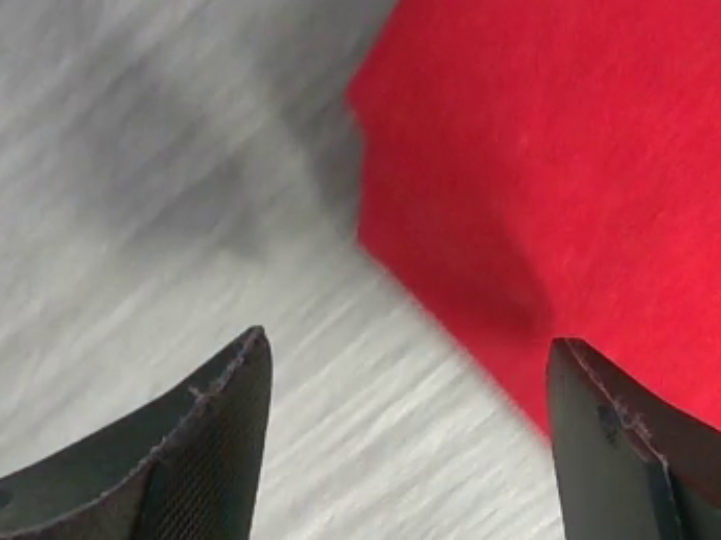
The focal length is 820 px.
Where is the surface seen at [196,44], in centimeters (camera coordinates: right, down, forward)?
(-2.8, -3.9, 14.4)

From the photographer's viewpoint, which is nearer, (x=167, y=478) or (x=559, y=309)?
(x=167, y=478)

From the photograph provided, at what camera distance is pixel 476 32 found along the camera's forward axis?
141 millimetres

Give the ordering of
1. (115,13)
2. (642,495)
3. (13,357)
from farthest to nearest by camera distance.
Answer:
(13,357) → (115,13) → (642,495)

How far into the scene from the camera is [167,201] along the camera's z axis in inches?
6.21

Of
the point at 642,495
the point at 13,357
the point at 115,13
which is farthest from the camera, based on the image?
the point at 13,357

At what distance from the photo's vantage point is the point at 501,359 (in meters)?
0.18

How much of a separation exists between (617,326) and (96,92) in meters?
0.11

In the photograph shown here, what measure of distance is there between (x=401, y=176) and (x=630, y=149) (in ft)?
0.15

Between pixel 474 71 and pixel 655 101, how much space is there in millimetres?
37

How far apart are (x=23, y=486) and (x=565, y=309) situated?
0.12 m

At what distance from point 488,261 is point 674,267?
0.04m

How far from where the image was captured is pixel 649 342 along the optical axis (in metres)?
0.18

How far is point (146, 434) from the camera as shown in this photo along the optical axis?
0.323 feet

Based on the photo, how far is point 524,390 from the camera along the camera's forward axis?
188 millimetres

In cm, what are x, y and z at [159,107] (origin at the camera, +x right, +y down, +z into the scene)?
(-3.6, -2.9, 14.9)

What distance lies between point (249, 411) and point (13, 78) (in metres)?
0.07

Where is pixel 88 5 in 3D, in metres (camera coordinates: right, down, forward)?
(-0.045, -0.044, 0.139)

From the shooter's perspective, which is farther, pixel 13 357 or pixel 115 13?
pixel 13 357

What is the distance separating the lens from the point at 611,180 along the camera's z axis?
0.16 m

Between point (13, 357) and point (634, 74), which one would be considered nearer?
point (634, 74)

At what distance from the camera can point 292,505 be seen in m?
0.20

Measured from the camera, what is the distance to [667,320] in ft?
0.57
